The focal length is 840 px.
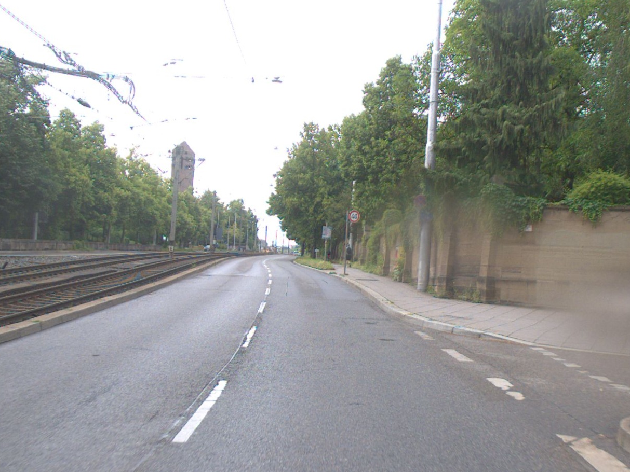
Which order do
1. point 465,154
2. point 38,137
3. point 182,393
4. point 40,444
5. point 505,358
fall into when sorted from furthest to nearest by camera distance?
1. point 38,137
2. point 465,154
3. point 505,358
4. point 182,393
5. point 40,444

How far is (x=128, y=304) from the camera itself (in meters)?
19.3

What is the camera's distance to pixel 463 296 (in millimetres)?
24614

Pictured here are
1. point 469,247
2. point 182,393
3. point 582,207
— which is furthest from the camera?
point 469,247

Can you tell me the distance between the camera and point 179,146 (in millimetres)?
61664

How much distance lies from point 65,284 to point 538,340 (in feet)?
53.6

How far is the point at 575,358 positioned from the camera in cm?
1239

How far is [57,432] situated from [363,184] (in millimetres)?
59138

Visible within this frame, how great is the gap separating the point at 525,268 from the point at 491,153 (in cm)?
343

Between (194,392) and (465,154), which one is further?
(465,154)

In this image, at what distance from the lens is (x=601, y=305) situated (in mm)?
22215

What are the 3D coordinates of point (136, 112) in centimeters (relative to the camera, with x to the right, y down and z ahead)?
(-624, -413, 3002)

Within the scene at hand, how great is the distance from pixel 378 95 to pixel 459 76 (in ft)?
101

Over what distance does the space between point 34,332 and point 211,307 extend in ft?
19.5

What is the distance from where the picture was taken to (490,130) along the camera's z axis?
24622 millimetres

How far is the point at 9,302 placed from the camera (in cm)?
1970

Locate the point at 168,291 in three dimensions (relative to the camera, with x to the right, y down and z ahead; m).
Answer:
(-4.13, 1.50, 23.99)

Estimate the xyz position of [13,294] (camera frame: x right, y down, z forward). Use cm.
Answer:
(-757, 141, 2171)

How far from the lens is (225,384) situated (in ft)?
30.2

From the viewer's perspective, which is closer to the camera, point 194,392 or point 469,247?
point 194,392

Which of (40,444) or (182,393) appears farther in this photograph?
(182,393)

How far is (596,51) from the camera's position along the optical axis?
83.2 feet

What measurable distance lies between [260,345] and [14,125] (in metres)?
56.0
